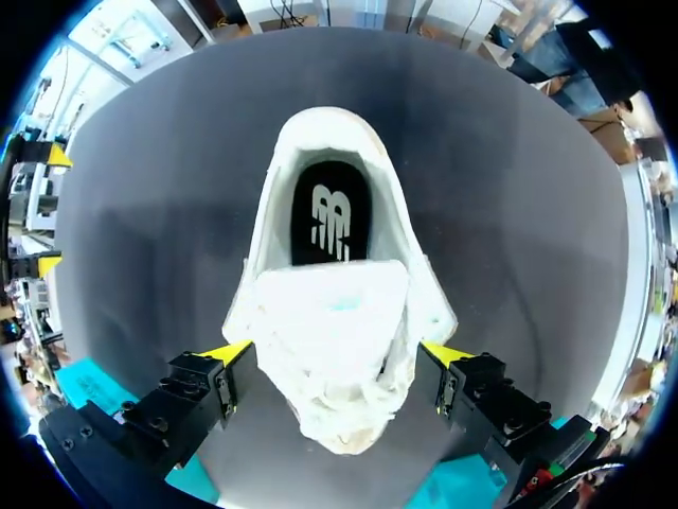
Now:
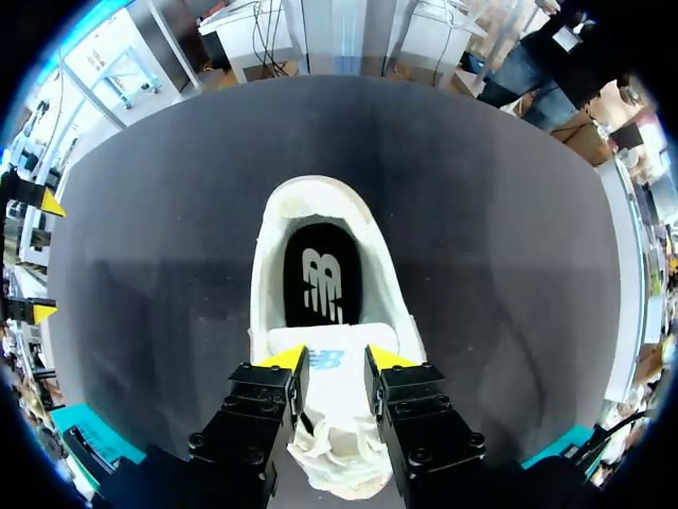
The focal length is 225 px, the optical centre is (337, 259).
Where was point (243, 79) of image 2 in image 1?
[258, 31]
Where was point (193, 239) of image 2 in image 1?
[202, 180]
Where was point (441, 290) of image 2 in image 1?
[451, 245]
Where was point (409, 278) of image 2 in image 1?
[421, 228]
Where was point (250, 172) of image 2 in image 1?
[265, 114]
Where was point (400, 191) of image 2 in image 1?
[418, 142]
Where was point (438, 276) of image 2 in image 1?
[449, 230]
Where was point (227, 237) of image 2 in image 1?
[237, 176]
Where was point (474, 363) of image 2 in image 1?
[476, 326]
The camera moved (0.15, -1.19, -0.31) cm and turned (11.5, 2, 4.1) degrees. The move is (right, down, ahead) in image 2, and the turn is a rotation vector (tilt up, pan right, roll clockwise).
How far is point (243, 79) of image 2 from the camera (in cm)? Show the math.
Same point in image 1: (258, 31)
Lens distortion: too large to triangulate
Estimated depth ≈ 81.2 cm
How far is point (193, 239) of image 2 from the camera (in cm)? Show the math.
Same point in image 1: (202, 180)
Lens distortion: too large to triangulate
Estimated depth ≈ 21.8 cm
